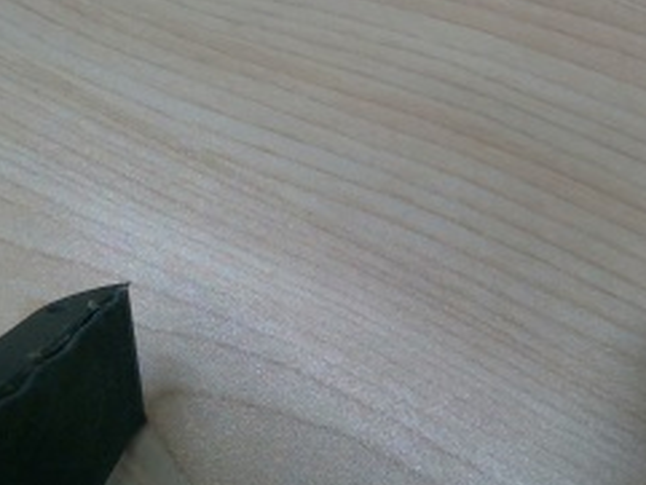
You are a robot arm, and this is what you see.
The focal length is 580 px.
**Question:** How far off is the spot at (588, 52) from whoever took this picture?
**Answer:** 0.131 meters

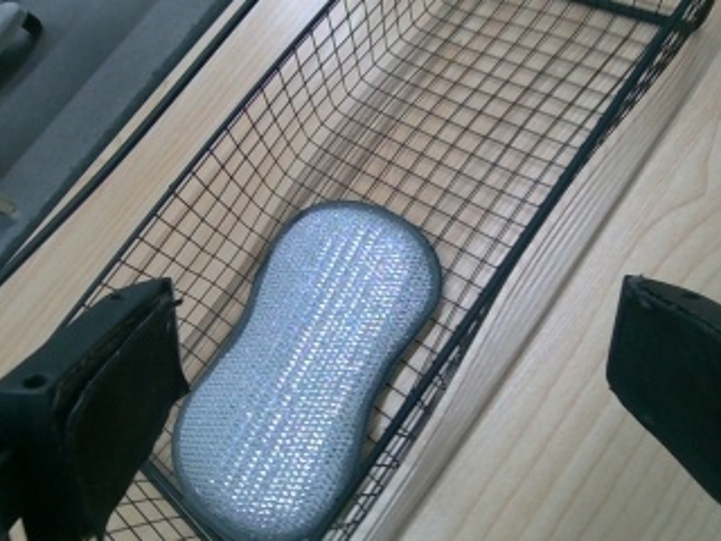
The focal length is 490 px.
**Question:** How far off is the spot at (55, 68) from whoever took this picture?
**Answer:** 1.304 meters

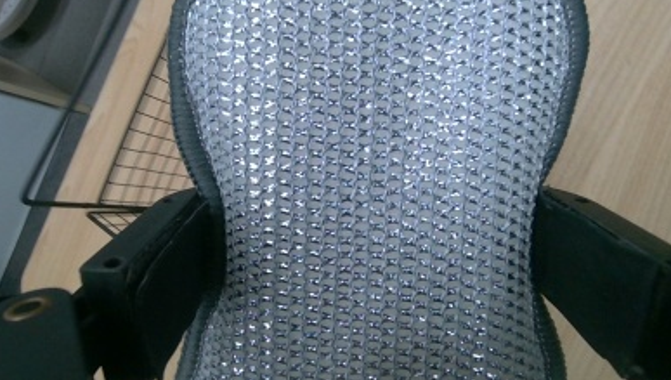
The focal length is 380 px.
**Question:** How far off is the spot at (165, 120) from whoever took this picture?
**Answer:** 0.340 meters

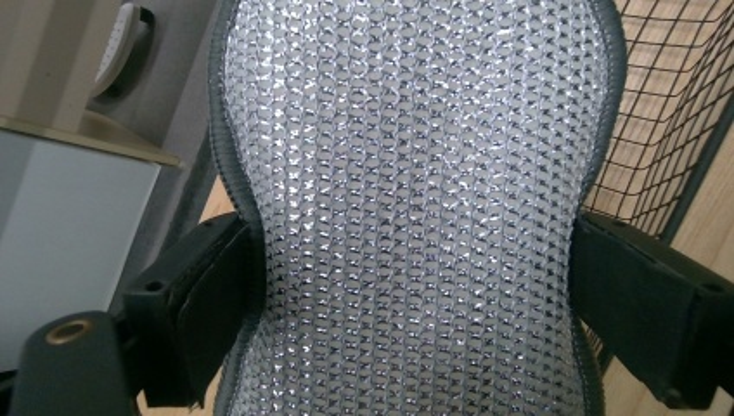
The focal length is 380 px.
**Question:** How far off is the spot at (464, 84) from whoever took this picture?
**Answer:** 0.079 meters

